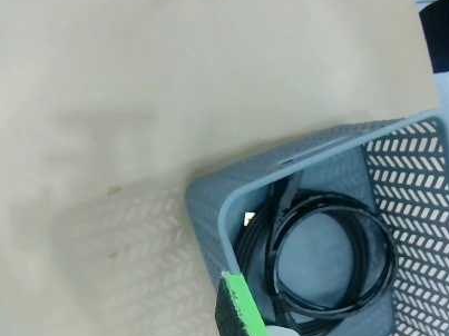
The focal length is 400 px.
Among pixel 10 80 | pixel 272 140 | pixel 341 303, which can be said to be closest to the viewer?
pixel 10 80

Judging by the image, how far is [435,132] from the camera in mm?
329

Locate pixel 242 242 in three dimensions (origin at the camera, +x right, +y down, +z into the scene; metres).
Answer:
(0.017, 0.072, 0.385)

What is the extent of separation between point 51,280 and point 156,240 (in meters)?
0.105

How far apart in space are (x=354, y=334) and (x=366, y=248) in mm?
115

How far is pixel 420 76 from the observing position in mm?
451

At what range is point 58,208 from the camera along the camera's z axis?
1.092 feet

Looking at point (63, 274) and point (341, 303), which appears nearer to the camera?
point (63, 274)

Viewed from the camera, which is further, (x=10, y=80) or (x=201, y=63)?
(x=201, y=63)

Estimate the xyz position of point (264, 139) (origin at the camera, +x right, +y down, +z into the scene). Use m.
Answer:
(0.039, -0.028, 0.390)

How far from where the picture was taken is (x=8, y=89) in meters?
0.311

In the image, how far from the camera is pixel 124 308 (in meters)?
0.358

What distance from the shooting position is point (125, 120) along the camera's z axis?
13.62 inches

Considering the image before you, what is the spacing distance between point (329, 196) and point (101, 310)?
0.826 ft

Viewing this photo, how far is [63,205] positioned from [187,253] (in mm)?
124

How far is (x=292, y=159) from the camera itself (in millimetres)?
291

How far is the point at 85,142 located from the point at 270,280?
215 mm

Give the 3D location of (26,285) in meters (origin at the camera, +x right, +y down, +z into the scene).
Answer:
(-0.181, 0.107, 0.327)

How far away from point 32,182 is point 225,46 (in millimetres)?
216

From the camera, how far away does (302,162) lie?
26.9cm

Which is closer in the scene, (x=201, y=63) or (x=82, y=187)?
(x=82, y=187)

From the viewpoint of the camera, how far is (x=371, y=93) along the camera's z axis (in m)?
0.427

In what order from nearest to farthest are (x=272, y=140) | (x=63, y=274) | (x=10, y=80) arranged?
(x=10, y=80)
(x=63, y=274)
(x=272, y=140)
